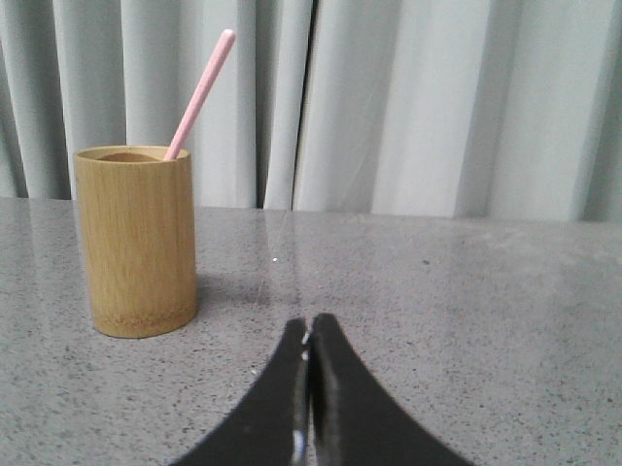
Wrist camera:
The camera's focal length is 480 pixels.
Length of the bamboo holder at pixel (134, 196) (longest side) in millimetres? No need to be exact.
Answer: 148 mm
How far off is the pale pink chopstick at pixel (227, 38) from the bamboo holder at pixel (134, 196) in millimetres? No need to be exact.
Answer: 117 mm
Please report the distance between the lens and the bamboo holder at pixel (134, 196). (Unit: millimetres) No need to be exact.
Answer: 314 mm
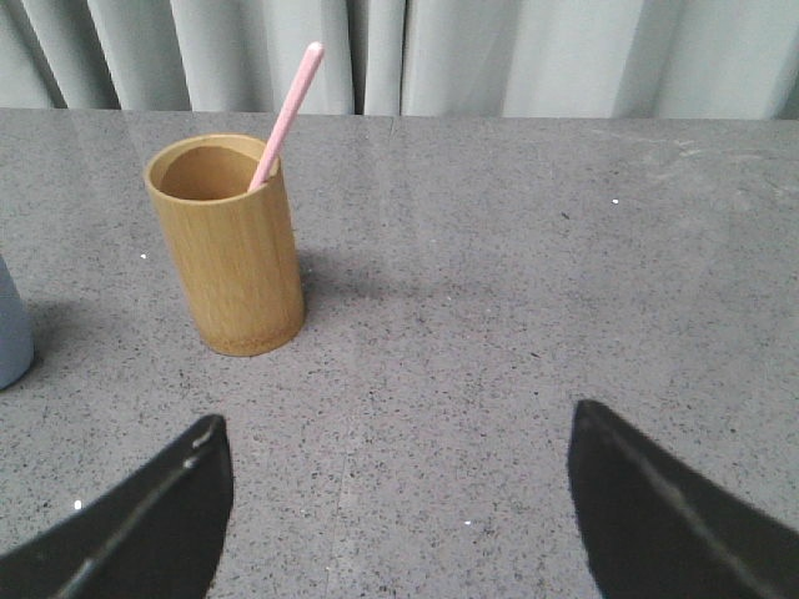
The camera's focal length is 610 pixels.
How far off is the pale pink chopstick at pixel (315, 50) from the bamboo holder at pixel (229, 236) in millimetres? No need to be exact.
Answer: 119 mm
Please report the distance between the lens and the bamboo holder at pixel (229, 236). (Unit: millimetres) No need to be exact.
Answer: 352 mm
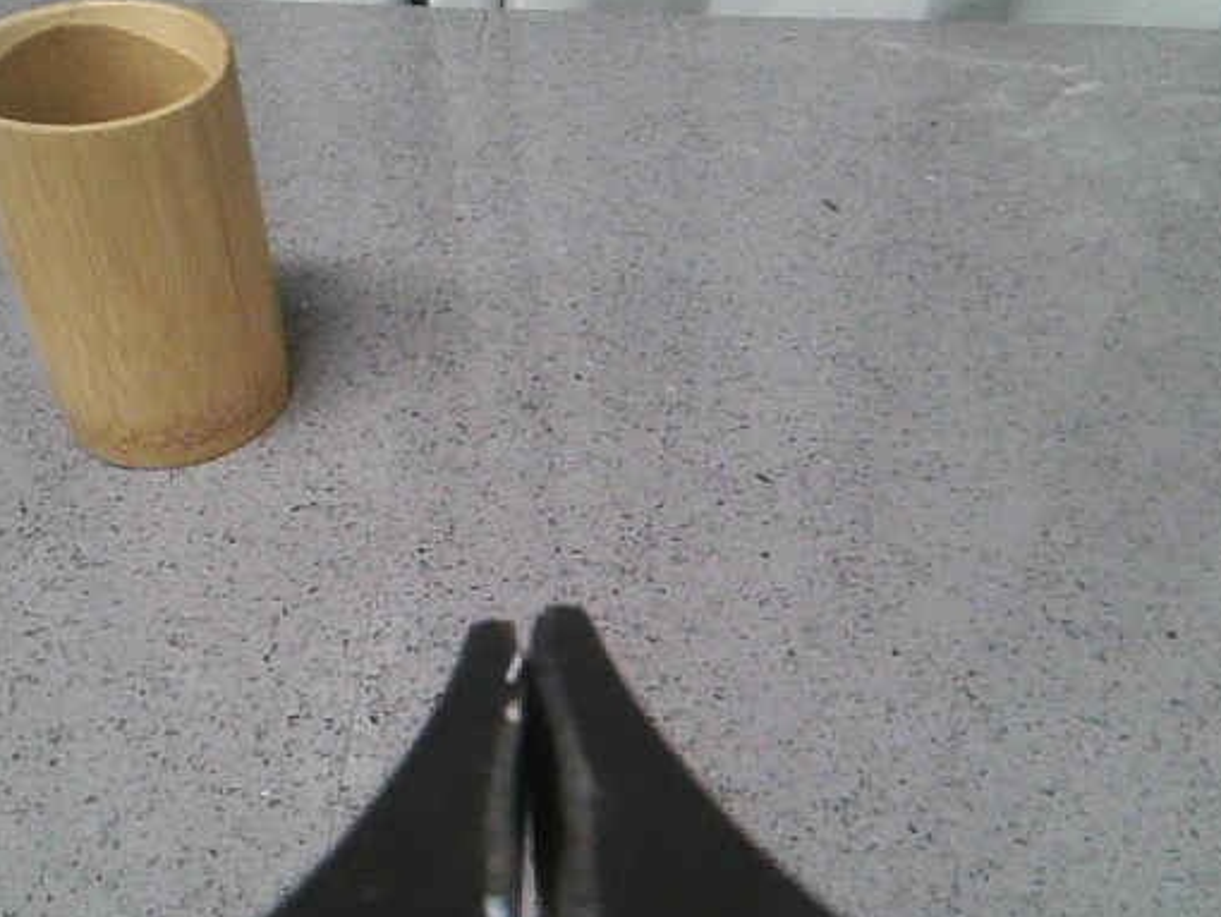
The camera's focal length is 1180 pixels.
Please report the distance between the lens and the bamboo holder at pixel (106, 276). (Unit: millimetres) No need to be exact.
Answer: 332 mm
